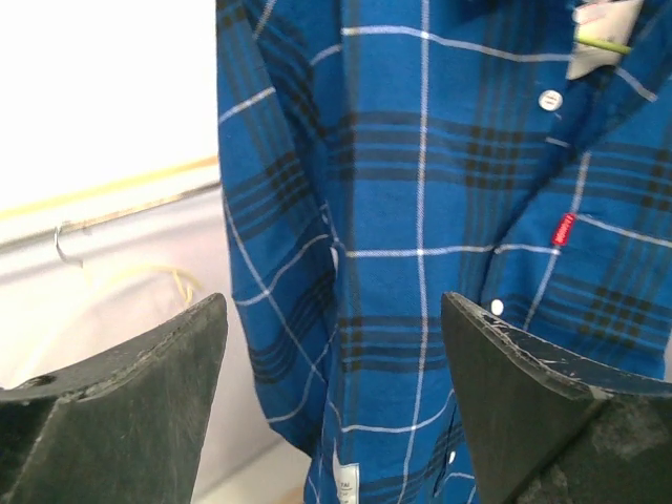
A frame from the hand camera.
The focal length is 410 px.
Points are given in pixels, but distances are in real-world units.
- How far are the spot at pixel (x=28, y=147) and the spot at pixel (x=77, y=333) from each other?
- ~28.0cm
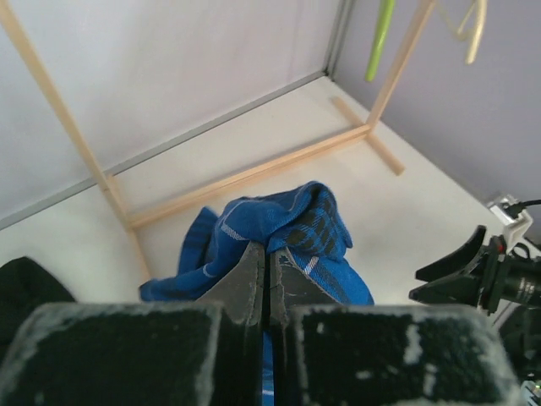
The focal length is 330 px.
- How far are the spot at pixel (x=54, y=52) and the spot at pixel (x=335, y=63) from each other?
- ~72.5cm
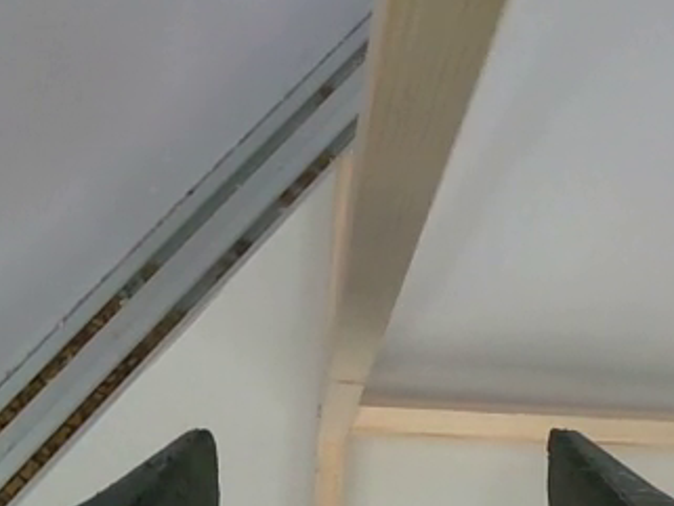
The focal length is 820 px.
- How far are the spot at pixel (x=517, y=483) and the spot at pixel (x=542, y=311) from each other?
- ~9.3cm
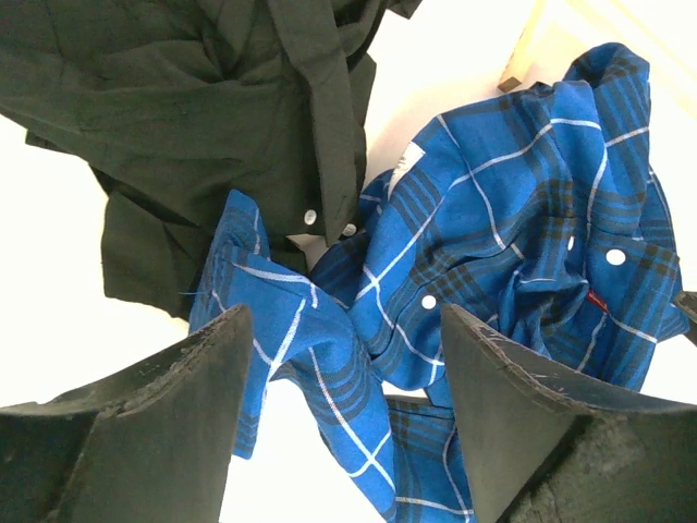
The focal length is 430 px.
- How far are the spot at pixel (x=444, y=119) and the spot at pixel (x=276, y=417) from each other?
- ~26.0cm
